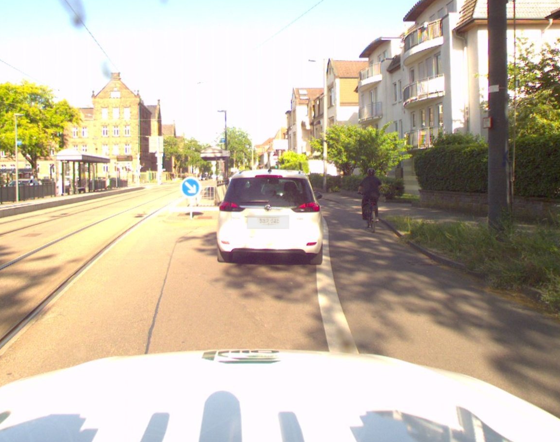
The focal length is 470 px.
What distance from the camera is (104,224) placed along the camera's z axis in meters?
14.6

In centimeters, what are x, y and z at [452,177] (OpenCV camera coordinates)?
(586, -154, 1685)

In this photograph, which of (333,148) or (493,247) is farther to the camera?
(333,148)

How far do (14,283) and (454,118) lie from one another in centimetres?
2339

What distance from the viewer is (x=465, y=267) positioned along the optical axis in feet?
25.1

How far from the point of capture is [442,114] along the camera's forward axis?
26.7 m

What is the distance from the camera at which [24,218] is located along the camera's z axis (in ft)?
56.9

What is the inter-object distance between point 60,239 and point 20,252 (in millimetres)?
2018

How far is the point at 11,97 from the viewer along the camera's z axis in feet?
159

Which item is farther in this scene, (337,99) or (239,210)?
(337,99)

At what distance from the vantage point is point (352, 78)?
49.3 m

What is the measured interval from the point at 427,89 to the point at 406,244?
1840 cm

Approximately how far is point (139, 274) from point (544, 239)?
613 cm

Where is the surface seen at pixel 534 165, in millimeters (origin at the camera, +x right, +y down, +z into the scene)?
(6383, -1436, 12613)

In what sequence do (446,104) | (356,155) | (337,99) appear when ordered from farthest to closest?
(337,99) → (356,155) → (446,104)

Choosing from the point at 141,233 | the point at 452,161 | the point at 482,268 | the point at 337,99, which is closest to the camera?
the point at 482,268

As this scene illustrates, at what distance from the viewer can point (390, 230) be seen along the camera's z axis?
13344 mm

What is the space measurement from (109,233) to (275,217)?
21.2ft

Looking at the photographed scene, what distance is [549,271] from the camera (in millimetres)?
6289

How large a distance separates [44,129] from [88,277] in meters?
51.2

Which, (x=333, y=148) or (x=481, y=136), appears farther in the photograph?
(x=333, y=148)

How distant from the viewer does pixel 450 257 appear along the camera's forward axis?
874 cm

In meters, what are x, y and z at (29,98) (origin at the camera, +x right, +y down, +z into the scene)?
(-29.90, -14.36, 52.57)
